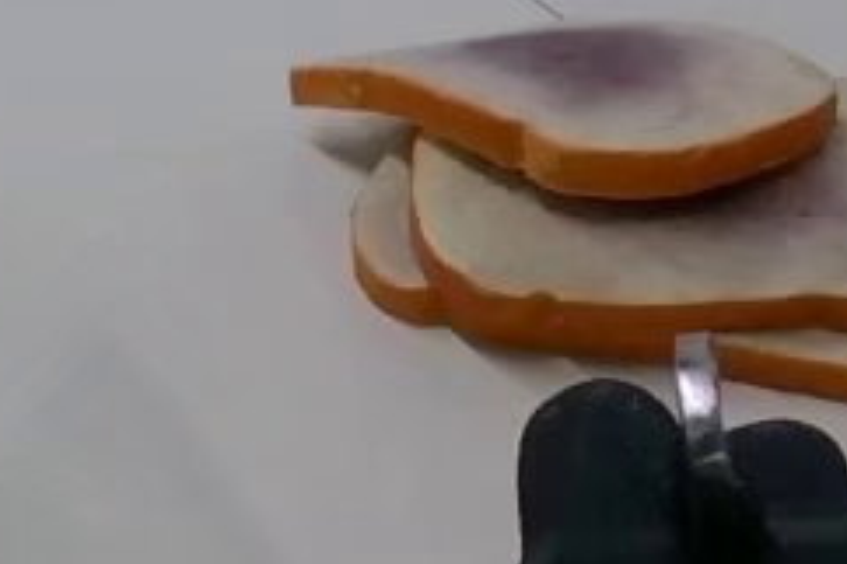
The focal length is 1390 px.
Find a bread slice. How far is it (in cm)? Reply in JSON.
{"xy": [600, 106], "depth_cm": 35.4}
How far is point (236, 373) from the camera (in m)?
0.34
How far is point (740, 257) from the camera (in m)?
0.34
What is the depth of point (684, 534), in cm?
8.5
